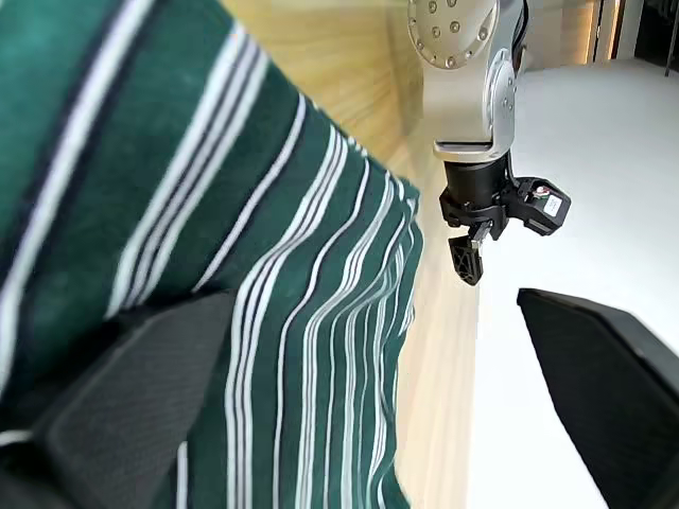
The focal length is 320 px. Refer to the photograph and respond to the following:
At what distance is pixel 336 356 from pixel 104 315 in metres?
0.13

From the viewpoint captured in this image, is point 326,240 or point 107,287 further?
point 326,240

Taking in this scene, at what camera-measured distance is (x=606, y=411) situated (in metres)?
0.06

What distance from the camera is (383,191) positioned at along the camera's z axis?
183 mm

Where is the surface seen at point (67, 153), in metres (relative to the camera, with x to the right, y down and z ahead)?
(-0.057, -0.025, 0.065)

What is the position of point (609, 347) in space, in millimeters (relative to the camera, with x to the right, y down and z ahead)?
(49, 14, 60)

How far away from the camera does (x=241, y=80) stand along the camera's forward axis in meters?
0.09

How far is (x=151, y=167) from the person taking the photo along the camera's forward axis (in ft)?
0.26

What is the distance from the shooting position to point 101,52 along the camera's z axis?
0.07m

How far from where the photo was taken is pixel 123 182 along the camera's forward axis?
7.5cm

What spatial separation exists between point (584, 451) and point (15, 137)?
0.13 metres

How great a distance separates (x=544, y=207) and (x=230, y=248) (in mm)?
347

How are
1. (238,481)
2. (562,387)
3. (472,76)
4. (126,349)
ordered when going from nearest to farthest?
(126,349) → (562,387) → (238,481) → (472,76)

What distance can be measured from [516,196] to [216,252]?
333mm

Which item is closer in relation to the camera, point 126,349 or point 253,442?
point 126,349

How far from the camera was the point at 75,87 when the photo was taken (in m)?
0.06

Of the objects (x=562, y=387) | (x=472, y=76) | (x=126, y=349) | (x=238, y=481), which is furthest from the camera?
(x=472, y=76)

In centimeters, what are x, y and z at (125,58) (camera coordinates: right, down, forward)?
(-4.8, -4.7, 6.9)

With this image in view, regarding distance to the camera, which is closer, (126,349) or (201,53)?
(126,349)

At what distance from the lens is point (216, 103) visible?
3.49 inches

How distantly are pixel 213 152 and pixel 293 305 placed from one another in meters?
0.07

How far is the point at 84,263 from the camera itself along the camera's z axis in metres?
0.07

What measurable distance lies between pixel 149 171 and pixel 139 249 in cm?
2.0
